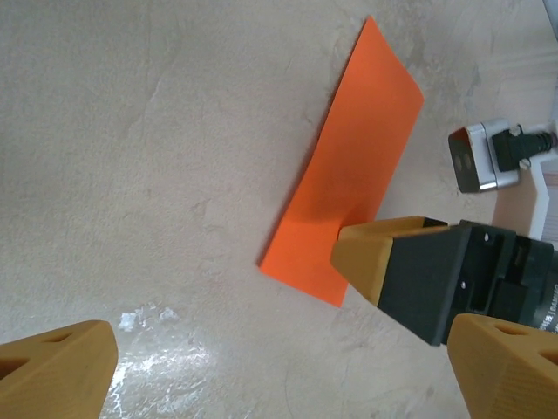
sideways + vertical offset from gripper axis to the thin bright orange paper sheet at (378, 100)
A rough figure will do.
Roughly 3 inches to the right and 1 inch up.
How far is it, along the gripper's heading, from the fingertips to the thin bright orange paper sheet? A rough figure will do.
Still 8 inches.
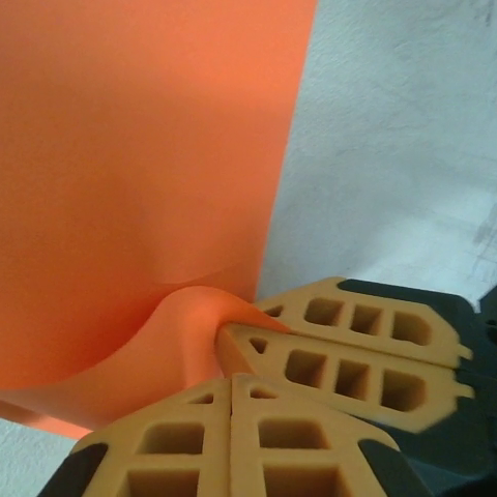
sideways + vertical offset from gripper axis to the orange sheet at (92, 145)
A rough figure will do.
Roughly 1 inch to the left and 2 inches up.
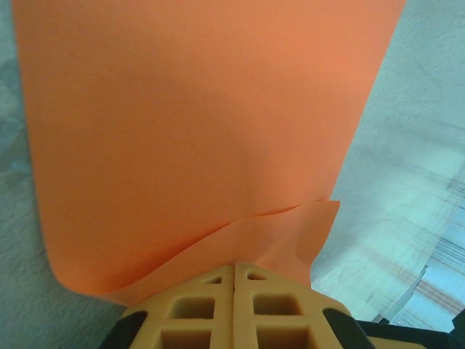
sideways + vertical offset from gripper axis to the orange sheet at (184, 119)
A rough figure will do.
Roughly 0 inches to the left and 2 inches up.
